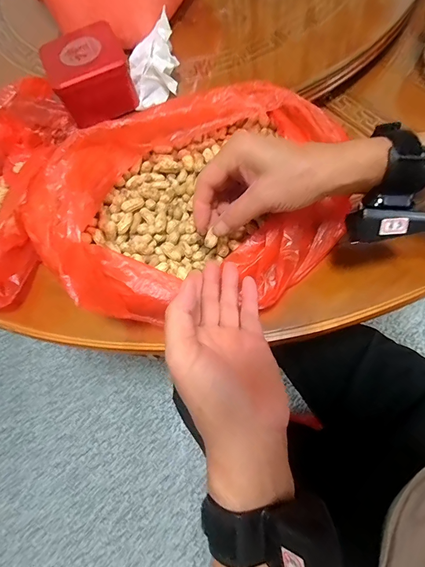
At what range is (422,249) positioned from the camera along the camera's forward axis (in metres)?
0.393

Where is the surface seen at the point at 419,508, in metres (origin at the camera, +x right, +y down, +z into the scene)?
(0.217, 0.236, 0.359)

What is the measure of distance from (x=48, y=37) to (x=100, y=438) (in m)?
1.023

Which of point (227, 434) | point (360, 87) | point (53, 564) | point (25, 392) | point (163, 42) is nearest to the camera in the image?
point (227, 434)

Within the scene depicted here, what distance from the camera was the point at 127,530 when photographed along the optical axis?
976 millimetres

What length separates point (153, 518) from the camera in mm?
982

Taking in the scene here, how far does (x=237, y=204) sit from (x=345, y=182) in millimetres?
94

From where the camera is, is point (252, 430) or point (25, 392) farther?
point (25, 392)

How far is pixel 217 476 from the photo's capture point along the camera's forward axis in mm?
225

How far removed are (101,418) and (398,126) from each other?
1.111 m

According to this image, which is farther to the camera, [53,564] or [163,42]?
[53,564]

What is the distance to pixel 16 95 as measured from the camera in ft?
1.427

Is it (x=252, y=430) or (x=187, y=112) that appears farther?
(x=187, y=112)

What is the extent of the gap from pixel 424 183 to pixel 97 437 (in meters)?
1.103

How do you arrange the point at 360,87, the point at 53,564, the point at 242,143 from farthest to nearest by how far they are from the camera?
1. the point at 53,564
2. the point at 360,87
3. the point at 242,143

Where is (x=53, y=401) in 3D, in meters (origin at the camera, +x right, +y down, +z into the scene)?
(-0.526, 0.390, 1.129)

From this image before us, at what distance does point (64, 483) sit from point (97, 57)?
1.122 meters

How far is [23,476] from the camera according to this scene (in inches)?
41.80

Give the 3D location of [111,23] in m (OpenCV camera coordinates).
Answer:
(-0.138, -0.357, 0.471)

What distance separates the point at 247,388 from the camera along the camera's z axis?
0.241 meters

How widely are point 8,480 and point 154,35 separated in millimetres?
1251

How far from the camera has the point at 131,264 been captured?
34.8cm

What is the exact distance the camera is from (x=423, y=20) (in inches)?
21.68
